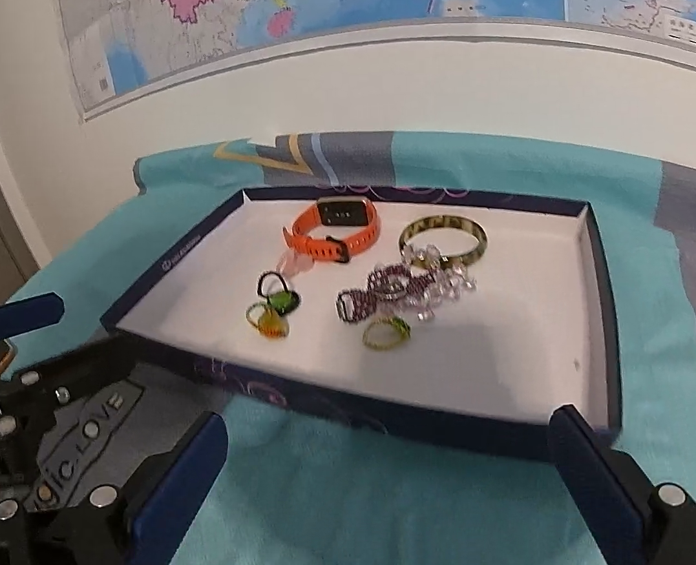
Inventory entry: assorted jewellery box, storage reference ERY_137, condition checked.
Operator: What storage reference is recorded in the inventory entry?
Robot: ERY_137
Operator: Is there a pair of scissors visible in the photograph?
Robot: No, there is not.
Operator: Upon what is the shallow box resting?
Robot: A teal and grey patterned fabric.
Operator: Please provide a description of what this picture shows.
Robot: A shallow box with a white interior and dark-blue edges, holding an orange-strapped wristwatch, a bangle, rings and beaded jewellery, rests on teal and grey fabric below a map on the wall, with dark gripper parts visible in the foreground.
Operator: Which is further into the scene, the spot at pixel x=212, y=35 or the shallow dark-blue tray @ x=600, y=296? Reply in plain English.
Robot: Comparing the spot at pixel x=212, y=35 with the shallow dark-blue tray @ x=600, y=296, the object at greater depth is the spot at pixel x=212, y=35.
